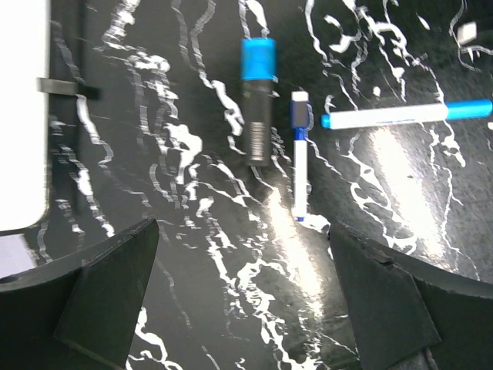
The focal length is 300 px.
Input: width of the blue-capped marker at pixel (257, 50) less than 0.05 m? True or false?
Output: True
Input: To move the blue-capped marker at pixel (257, 50) onto the spot where the smaller blue-and-white marker at pixel (300, 104) is, which way and how far in camera left/right, up/down and forward/back?
Output: Right by 0.036 m / down by 0.044 m / forward by 0.003 m
